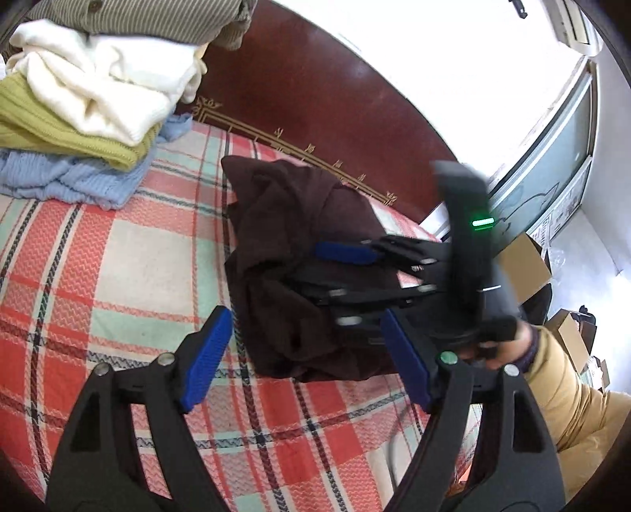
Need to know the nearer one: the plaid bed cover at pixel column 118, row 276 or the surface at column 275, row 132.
the plaid bed cover at pixel column 118, row 276

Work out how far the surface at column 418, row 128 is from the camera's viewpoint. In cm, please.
44.7cm

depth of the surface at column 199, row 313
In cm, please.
17.6cm

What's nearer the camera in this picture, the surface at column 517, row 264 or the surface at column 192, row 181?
the surface at column 192, row 181

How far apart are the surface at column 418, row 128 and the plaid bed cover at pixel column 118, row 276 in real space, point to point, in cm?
57.3cm

